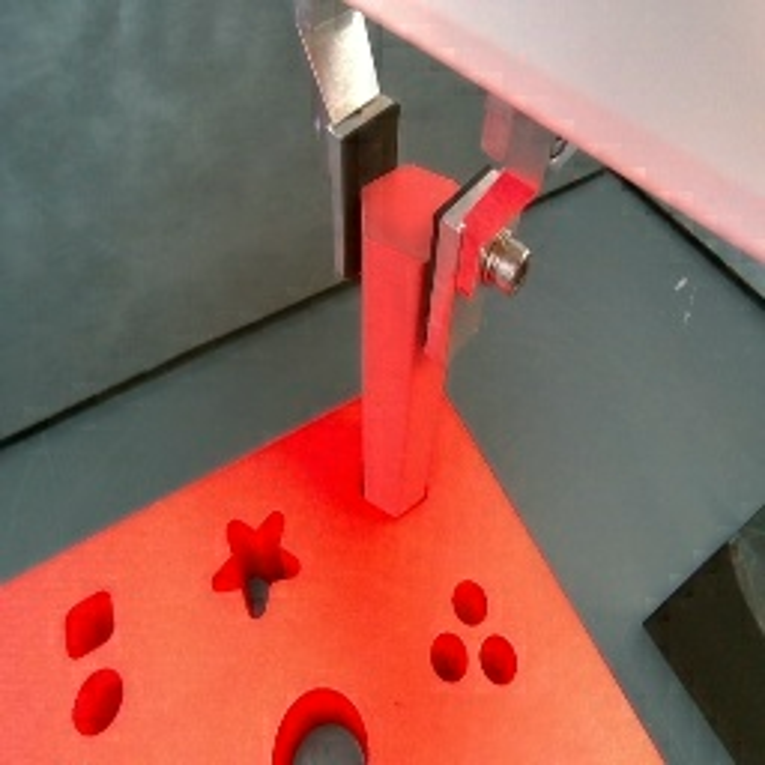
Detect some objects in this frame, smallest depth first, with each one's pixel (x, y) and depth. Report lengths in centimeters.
black block: [709, 632], 20.3 cm
red board with holes: [261, 602], 23.3 cm

